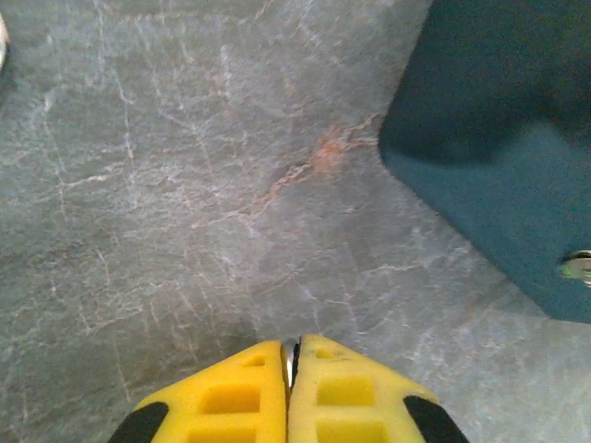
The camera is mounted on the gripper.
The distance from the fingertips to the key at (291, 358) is 16 millimeters.
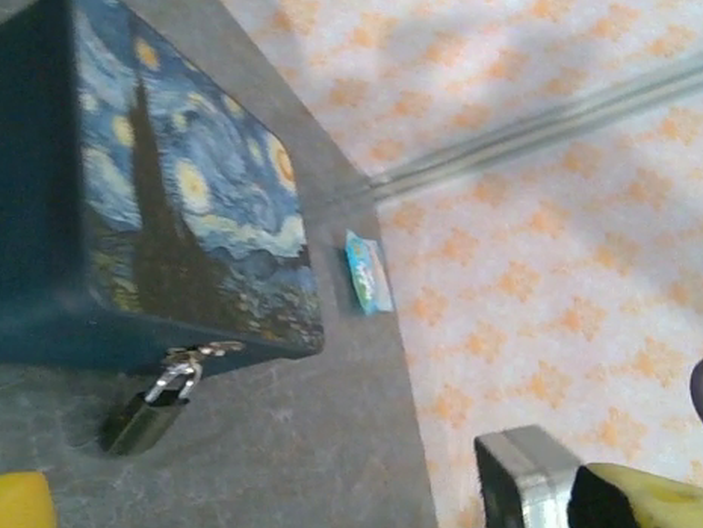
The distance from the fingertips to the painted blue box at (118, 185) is 135 millimeters.
